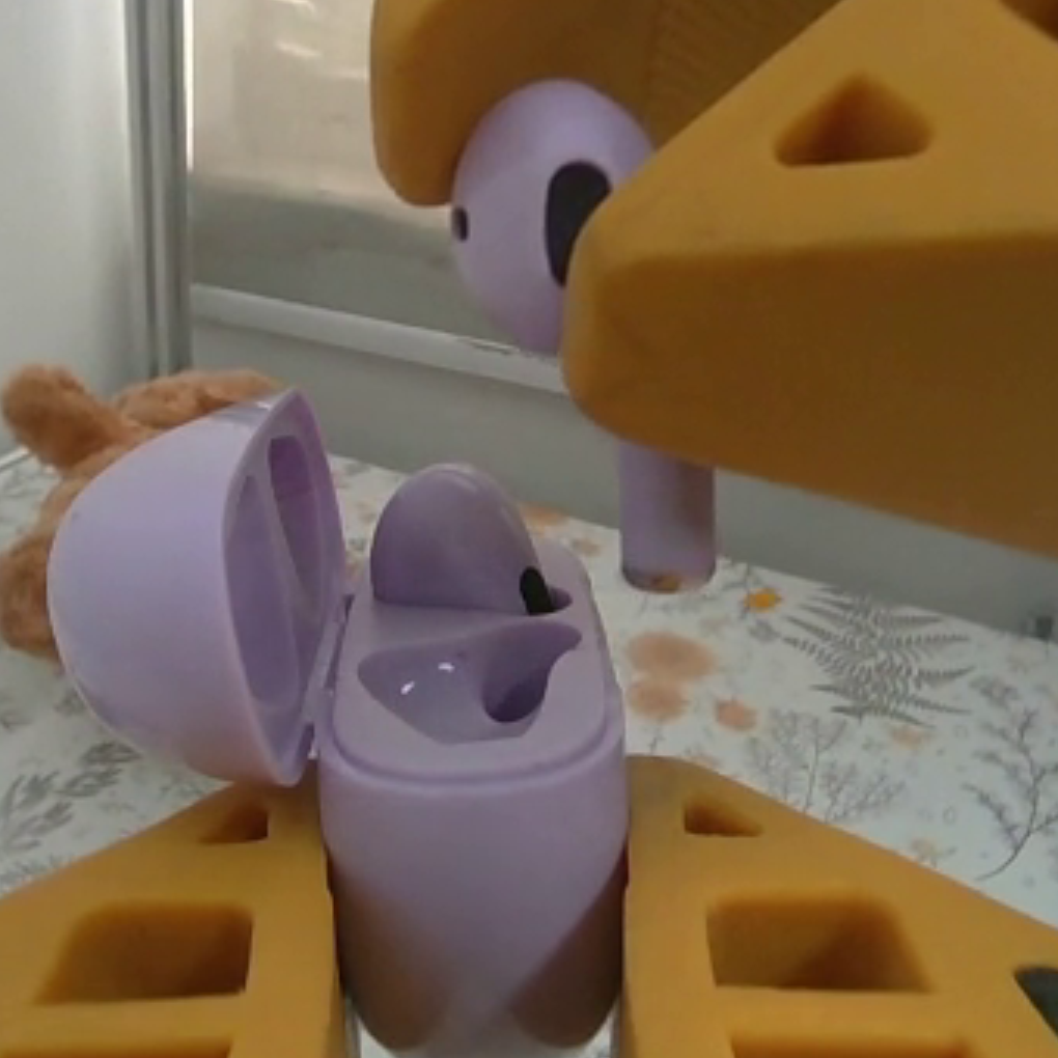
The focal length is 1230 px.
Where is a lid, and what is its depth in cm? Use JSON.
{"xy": [197, 564], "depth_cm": 7.4}
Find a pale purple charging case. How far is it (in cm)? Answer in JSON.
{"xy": [458, 717], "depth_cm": 8.0}
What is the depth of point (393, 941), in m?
0.073
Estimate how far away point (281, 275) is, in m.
0.980
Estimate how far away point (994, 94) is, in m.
0.054
